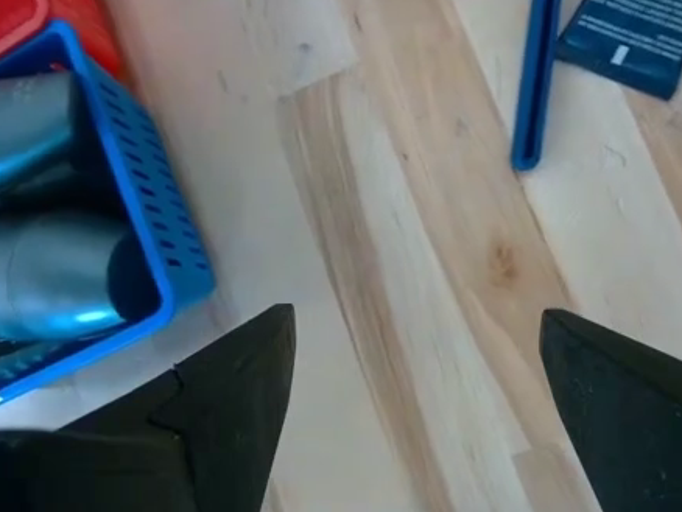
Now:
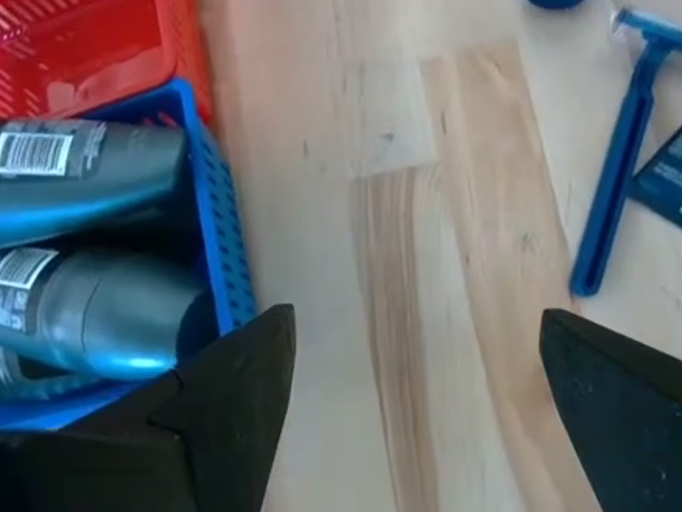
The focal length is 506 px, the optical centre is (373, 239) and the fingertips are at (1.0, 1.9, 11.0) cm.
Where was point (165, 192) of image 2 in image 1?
[67, 141]
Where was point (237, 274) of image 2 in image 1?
[171, 216]
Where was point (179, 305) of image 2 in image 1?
[105, 254]
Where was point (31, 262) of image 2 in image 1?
out of view
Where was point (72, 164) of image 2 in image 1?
out of view
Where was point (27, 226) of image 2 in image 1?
out of view
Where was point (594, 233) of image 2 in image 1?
[526, 104]
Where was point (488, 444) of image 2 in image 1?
[455, 335]
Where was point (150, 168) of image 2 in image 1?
[43, 119]
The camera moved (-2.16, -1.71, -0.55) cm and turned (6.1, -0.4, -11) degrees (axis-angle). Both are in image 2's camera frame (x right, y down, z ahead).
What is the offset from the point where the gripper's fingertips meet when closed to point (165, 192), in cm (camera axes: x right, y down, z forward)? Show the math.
In image 1: (67, 141)
Lens distortion: small
With the camera's turn undone = (67, 141) rotated by (-6.1, 0.4, 11) degrees = (97, 141)
Parallax in x = 97 - 165 = -68 px
Pixels from centre = 97 - 373 = -276 px
Depth = (focal length * move right - pixels from centre * move ahead) / parallax = (506 * (-2.16) - (-276) * (-0.55)) / (-68) = (-1092.96 - 151.8) / (-68) = -1244.76 / (-68) = 18.3 cm
Right of the camera = (x - centre x) * depth / focal length = (165 - 373) * 18.3 / 506 = -7.5 cm
Down from the camera = (y - centre y) * depth / focal length = (192 - 239) * 18.3 / 506 = -1.7 cm
Offset = (right, down, depth) - fingertips = (-7.5, -1.7, 18.3) - (1.0, 1.9, 11.0) = (-8.5, -3.6, 7.3) cm
Between the fingers? no
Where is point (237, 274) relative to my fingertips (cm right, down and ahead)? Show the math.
In image 1: (171, 216)
Lens distortion: small
With the camera's turn undone = (171, 216) rotated by (-6.1, 0.4, 11) degrees = (179, 232)
Parallax in x = 179 - 237 = -58 px
Pixels from centre = 179 - 373 = -194 px
Depth = (focal length * move right - pixels from centre * move ahead) / parallax = (506 * (-2.16) - (-194) * (-0.55)) / (-58) = (-1092.96 - 106.7) / (-58) = -1199.66 / (-58) = 20.7 cm
Right of the camera = (x - centre x) * depth / focal length = (237 - 373) * 20.7 / 506 = -5.6 cm
Down from the camera = (y - centre y) * depth / focal length = (274 - 239) * 20.7 / 506 = 1.4 cm
Offset = (right, down, depth) - fingertips = (-5.6, 1.4, 20.7) - (1.0, 1.9, 11.0) = (-6.6, -0.5, 9.7) cm
Between the fingers? no
